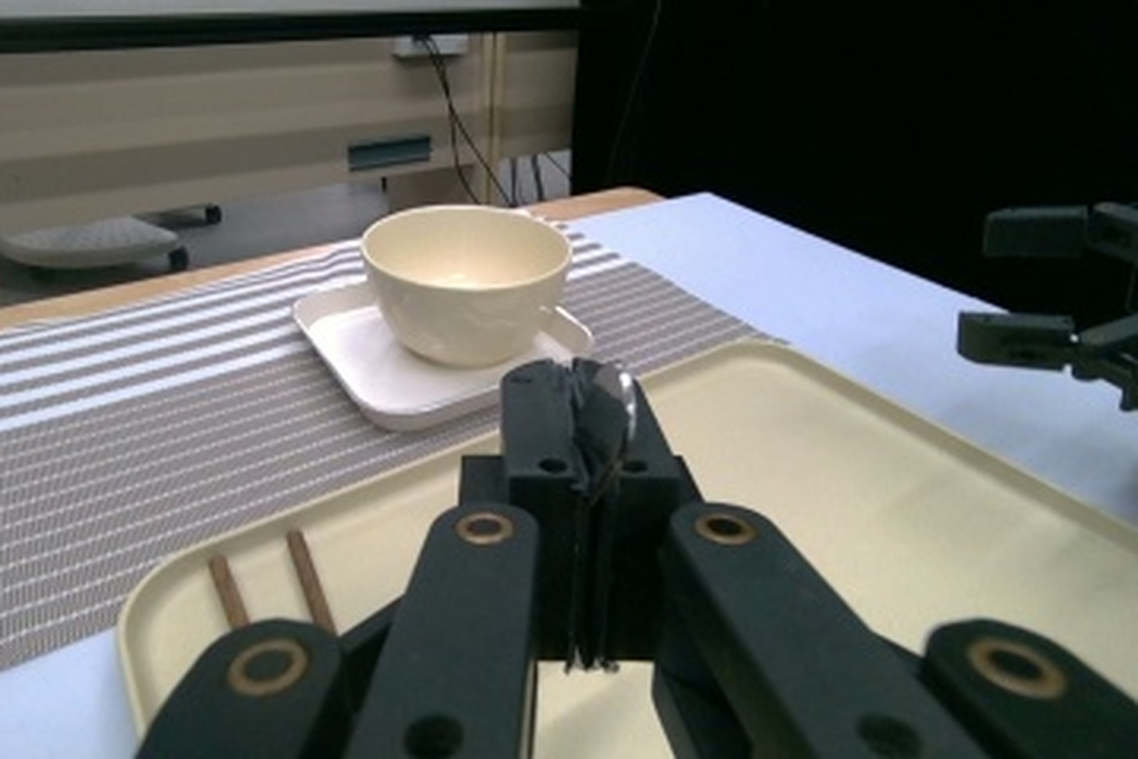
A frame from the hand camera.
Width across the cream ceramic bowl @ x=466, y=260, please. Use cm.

About 10.0 cm.

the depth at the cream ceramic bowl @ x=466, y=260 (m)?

It's about 0.446 m away.

